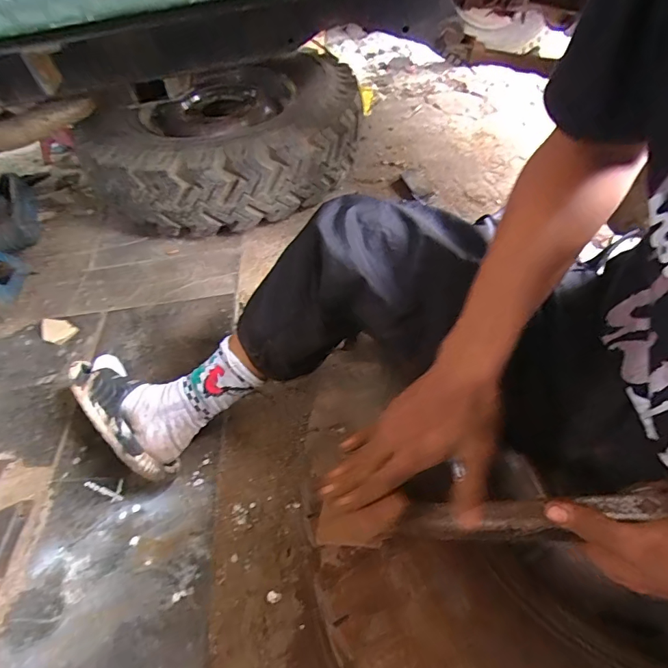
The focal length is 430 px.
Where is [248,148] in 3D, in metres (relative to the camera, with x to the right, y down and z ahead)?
(-0.181, -0.392, 0.905)

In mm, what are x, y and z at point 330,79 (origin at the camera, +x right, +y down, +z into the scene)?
(-8, -621, 1043)

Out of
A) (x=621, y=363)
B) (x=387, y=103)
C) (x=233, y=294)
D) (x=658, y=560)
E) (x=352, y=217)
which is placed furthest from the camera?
(x=387, y=103)

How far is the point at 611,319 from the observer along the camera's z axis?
372 millimetres

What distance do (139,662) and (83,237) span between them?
93.8 centimetres

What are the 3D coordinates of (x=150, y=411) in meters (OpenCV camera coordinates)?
(-0.283, 0.119, 0.656)

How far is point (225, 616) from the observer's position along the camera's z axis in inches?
22.07

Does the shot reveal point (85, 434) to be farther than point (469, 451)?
Yes

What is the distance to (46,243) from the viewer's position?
1.060m

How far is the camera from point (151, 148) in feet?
3.074

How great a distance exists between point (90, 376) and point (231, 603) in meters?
0.398

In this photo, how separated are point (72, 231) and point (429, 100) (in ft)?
3.551

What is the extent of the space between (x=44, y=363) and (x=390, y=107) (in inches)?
45.41

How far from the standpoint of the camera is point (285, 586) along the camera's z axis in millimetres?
580

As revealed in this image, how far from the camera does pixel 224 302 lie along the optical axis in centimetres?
91.5

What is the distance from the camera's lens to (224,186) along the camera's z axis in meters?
0.918

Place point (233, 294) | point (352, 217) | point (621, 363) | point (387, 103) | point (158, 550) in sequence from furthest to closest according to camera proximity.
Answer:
point (387, 103), point (233, 294), point (158, 550), point (352, 217), point (621, 363)

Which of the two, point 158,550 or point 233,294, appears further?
point 233,294

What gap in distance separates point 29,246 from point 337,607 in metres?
1.079

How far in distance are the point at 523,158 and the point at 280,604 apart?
114.3 cm

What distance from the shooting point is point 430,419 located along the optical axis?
1.242ft

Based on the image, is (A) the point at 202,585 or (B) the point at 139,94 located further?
(B) the point at 139,94

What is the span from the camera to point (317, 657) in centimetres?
53.1
